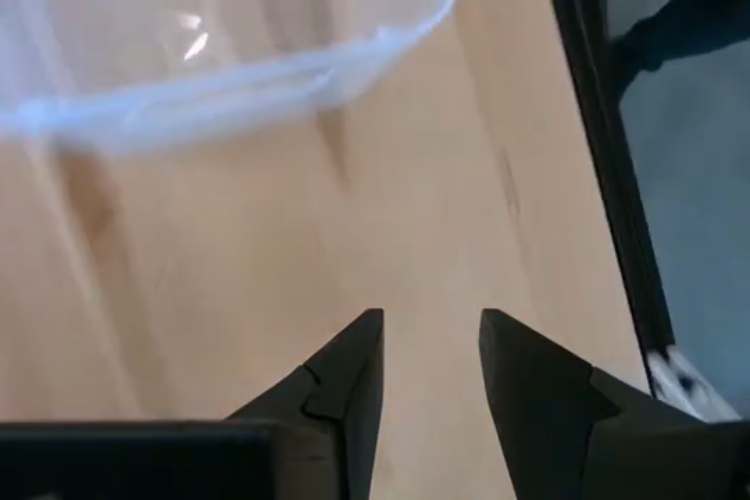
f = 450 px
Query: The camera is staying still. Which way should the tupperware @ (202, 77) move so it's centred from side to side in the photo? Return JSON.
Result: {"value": "right"}
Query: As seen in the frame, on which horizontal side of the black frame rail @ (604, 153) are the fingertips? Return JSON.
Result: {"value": "left"}
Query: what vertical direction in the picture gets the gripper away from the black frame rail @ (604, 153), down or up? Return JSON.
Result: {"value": "down"}
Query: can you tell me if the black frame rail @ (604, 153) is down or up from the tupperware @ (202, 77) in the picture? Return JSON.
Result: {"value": "down"}
